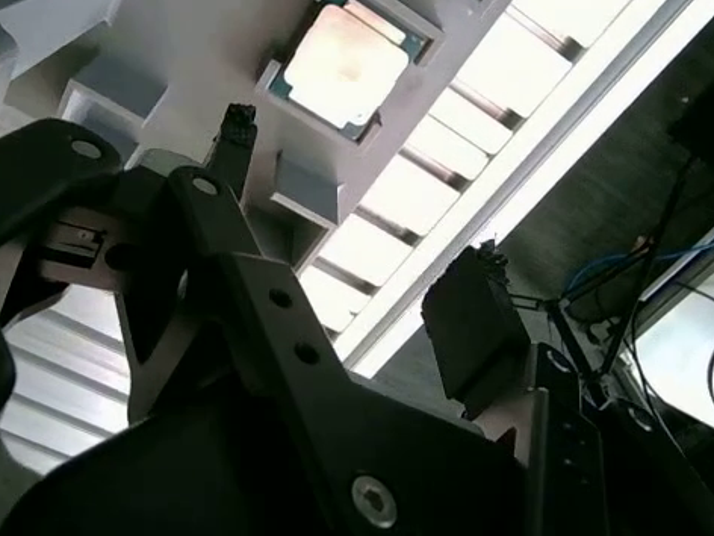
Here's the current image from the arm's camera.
Subtracting the depth of the surface at (53,229) from that of the surface at (625,345) gives 48.3 in.
The distance from the surface at (625,345) to the surface at (493,403) is 52.0 in.
From the lens, the surface at (304,81) is about 10.0 in away.
The surface at (388,197) and the surface at (622,292) differ in depth, and the closer of them is the surface at (388,197).
